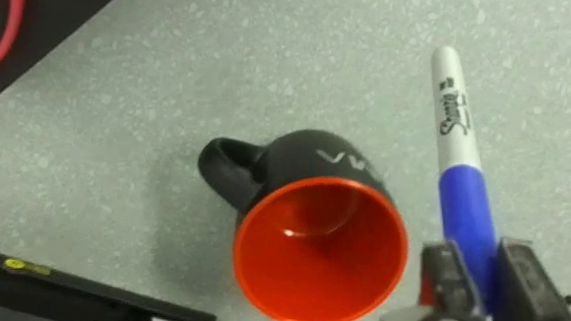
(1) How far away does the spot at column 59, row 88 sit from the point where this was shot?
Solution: 41.2 cm
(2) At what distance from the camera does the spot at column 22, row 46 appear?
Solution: 32.4 cm
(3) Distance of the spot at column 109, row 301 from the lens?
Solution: 44.7 cm
